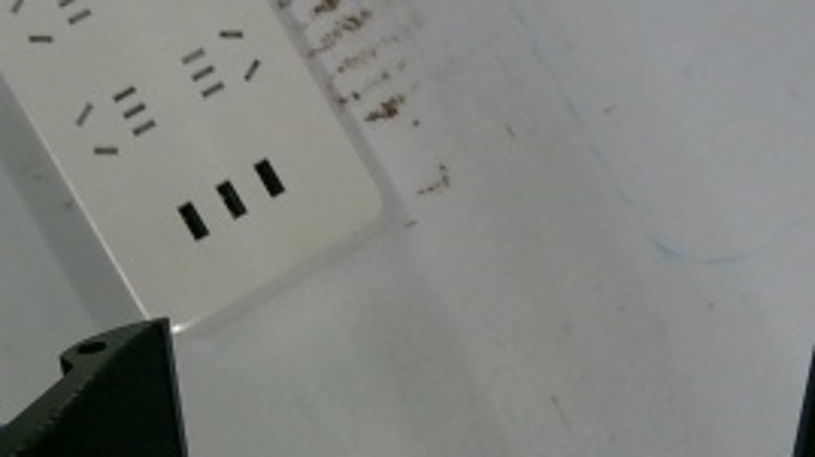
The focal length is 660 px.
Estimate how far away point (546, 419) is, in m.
0.24
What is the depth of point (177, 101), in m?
0.21
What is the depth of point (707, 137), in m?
0.25
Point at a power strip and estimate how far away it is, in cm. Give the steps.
Location: (156, 107)
Endpoints: (43, 146), (275, 8)
Size in pixels = √((275 - 43)² + (146 - 8)²) = 270 px
Physical size ≈ 8.7 cm
Distance from the camera = focal length · physical size / size in pixels = 660 · 8.7 / 270 = 21.3 cm
